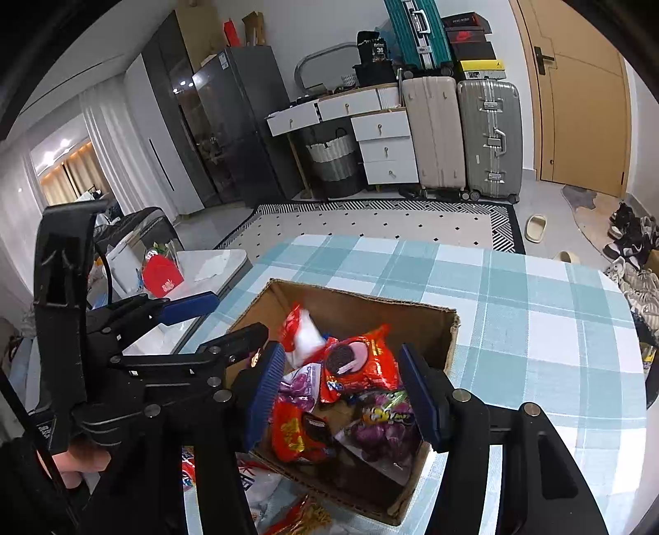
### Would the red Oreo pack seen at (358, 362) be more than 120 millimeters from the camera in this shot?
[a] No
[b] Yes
b

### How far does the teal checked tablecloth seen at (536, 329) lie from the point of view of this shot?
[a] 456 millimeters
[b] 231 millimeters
b

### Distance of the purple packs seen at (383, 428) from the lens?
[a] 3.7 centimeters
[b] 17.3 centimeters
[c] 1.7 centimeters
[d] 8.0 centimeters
b

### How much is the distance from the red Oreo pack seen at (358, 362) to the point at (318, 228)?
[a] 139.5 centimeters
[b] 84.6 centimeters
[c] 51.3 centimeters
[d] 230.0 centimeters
a

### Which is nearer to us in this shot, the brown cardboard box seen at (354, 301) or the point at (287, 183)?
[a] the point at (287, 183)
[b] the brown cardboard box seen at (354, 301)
b

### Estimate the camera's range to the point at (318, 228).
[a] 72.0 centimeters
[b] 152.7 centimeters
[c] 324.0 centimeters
b

